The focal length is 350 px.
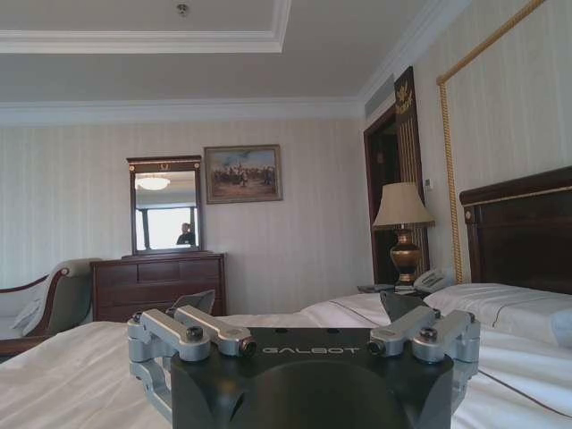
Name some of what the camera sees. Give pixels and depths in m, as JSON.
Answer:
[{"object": "bed", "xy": [80, 375], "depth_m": 0.953}]

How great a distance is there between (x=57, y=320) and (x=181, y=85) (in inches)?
89.46

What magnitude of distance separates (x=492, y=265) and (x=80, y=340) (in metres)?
1.962

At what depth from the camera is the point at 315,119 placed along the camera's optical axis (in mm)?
3765

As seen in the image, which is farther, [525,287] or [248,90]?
[248,90]

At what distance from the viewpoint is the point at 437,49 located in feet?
7.686

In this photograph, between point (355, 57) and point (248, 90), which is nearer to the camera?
point (355, 57)

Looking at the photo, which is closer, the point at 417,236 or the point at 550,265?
the point at 550,265

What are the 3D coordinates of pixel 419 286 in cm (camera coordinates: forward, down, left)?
(209.9, 41.3, -83.0)

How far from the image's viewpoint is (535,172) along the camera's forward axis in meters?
1.593

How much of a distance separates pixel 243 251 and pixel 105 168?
63.60 inches

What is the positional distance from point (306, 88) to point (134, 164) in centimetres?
187.0

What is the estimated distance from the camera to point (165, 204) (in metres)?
3.514

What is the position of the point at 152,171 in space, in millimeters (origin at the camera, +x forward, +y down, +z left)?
(3506, -469, 1296)

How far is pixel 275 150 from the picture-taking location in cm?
368.5

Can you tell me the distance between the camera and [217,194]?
11.760 feet

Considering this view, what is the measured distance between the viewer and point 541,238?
5.018ft

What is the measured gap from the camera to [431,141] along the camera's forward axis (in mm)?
2451
